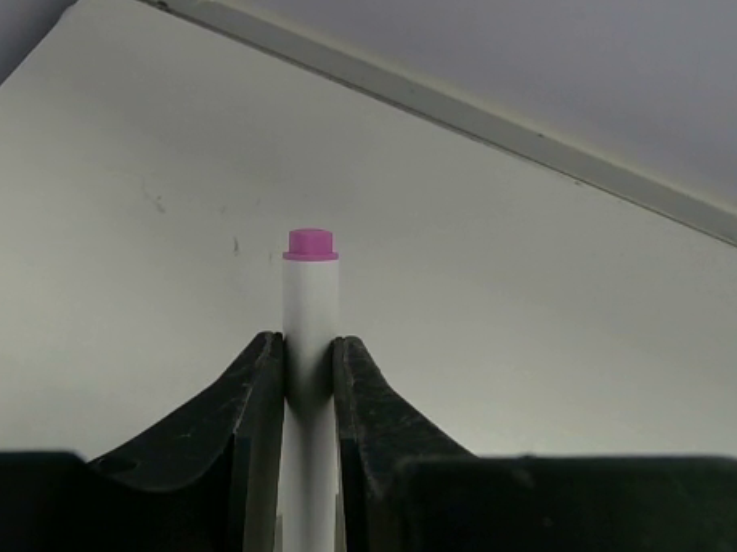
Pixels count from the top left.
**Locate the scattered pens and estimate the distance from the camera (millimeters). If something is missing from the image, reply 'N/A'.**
N/A

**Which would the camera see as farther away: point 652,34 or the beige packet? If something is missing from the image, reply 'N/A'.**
N/A

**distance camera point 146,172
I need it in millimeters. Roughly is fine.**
Maybe 362 mm.

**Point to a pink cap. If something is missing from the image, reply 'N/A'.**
312,244

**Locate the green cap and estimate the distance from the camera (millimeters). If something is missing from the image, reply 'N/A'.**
N/A

